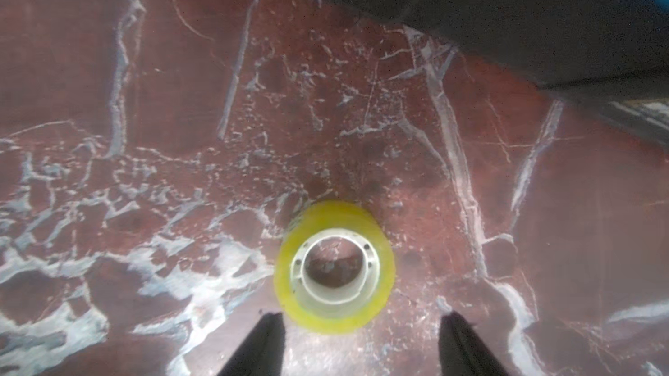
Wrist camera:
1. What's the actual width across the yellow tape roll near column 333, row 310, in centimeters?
5 cm
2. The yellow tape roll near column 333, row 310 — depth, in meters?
0.13 m
